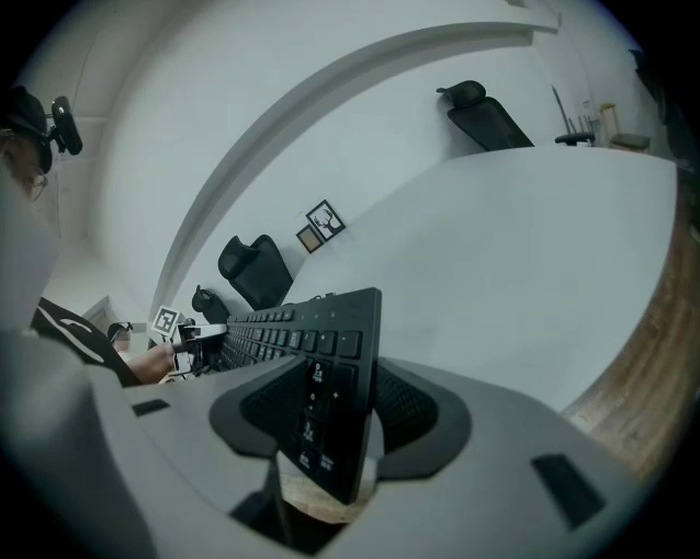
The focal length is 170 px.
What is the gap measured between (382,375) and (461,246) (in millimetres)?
231

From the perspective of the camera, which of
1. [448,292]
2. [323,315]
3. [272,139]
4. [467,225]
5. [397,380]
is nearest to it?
[397,380]

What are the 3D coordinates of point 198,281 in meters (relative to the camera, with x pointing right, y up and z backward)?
(-1.227, -0.017, -1.064)

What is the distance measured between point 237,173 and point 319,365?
1120mm

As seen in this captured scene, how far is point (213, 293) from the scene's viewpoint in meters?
1.116

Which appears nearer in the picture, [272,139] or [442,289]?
[442,289]

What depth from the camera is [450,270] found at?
0.211 m

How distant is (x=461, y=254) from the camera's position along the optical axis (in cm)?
21.5

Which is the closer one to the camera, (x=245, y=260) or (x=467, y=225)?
(x=467, y=225)

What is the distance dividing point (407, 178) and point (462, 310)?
0.893m

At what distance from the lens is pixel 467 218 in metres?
0.260

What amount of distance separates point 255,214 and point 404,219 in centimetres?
86.3

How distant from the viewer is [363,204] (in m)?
0.872

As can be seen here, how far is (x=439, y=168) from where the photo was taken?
0.660 m

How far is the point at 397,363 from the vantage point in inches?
3.63

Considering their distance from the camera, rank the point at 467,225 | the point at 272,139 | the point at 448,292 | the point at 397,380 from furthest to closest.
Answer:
the point at 272,139
the point at 467,225
the point at 448,292
the point at 397,380

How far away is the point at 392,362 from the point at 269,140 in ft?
3.593

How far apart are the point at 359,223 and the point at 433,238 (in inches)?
21.18

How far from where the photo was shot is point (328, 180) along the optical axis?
81.0 centimetres

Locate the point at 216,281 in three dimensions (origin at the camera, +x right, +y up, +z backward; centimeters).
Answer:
(-101.8, -1.5, -106.9)

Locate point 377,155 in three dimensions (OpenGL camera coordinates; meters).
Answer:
(0.149, 0.656, -0.749)

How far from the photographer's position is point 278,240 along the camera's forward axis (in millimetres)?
953
